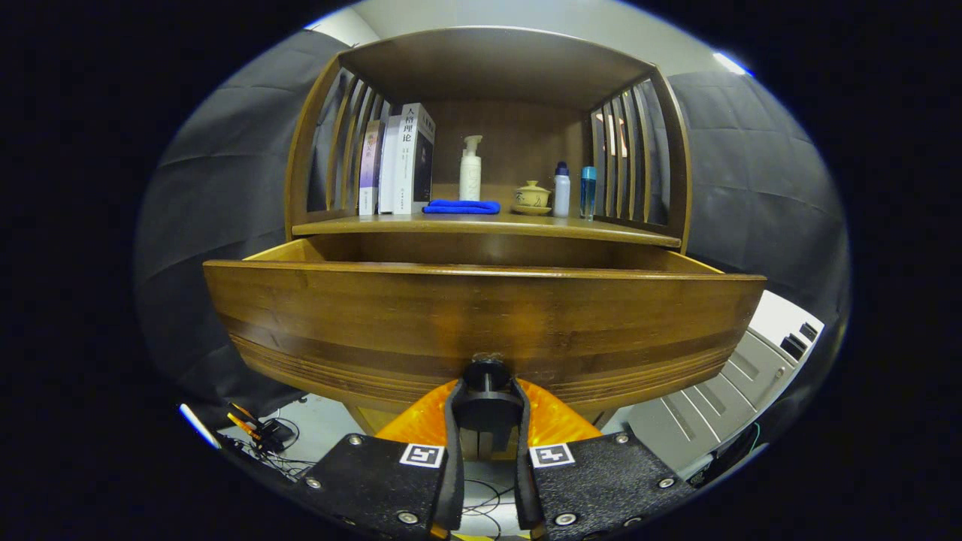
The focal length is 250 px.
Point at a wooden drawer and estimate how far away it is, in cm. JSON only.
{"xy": [481, 315], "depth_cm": 13.0}
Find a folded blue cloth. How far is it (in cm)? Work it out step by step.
Pixel: (461, 207)
Opposite edges: (426, 206), (500, 207)
Apparent span = √((500 − 426)² + (207 − 206)²) = 74 px
Real span ≈ 13.8 cm
Distance from the camera = focal length × real span / apparent span = 250 × 13.8 / 74 = 46.6 cm
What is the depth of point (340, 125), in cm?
27.6
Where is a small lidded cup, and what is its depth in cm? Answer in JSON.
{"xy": [532, 197], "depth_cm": 45.6}
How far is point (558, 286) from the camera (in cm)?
12.5
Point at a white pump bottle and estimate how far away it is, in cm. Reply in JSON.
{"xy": [470, 169], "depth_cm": 44.9}
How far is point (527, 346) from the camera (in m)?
0.136
